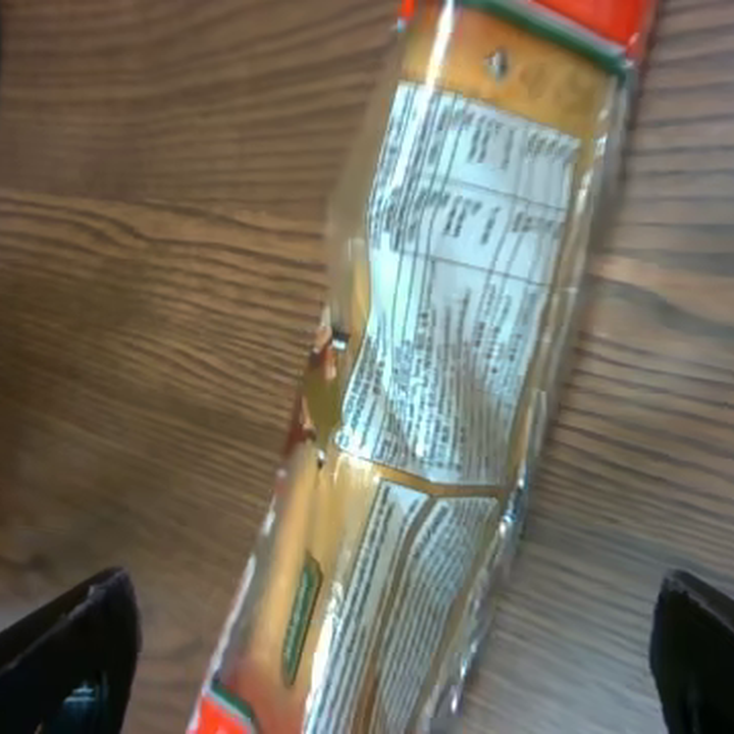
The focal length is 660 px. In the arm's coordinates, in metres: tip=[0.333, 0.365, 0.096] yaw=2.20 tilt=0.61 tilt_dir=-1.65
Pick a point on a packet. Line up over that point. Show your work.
Packet: pixel (439, 408)
Where the gripper would land: (563, 475)
Gap right in the picture ≈ -0.017 m
Gap up in the picture ≈ 0.022 m
Picture right, in the arm's axes = (cos(yaw), sin(yaw)) = (cos(2.20), sin(2.20)) = (-0.589, 0.808)
Picture up, in the arm's axes = (-sin(yaw), cos(yaw)) = (-0.808, -0.589)
Move = gap right · picture right + gap up · picture up = -0.017 · (-0.589, 0.808) + 0.022 · (-0.808, -0.589) = (-0.008, -0.027) m
Goal = tip + move = (0.333, 0.365) + (-0.008, -0.027) = (0.325, 0.338) m
Length of the move = √((-0.008)² + (-0.027)²) = 0.028 m
Lined up to begin with (within 0.02 m)? 0.028 ≥ 0.02, so no
